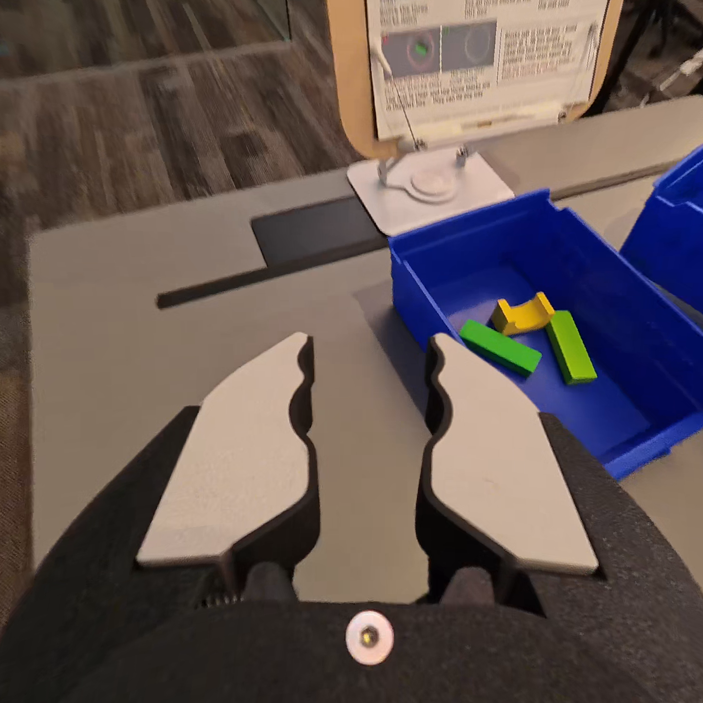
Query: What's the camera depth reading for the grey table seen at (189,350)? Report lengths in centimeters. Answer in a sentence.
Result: The depth of the grey table seen at (189,350) is 45 centimeters.
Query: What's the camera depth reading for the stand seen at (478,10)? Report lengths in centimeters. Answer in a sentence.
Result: The depth of the stand seen at (478,10) is 38 centimeters.
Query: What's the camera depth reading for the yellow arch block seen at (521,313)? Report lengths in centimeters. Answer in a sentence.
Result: The depth of the yellow arch block seen at (521,313) is 46 centimeters.
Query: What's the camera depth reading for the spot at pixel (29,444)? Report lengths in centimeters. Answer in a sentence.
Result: The depth of the spot at pixel (29,444) is 114 centimeters.
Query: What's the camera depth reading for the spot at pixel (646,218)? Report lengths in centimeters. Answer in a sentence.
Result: The depth of the spot at pixel (646,218) is 40 centimeters.
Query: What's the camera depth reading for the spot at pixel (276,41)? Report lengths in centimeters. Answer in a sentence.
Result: The depth of the spot at pixel (276,41) is 249 centimeters.
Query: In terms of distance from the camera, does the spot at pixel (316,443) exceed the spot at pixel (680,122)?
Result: no
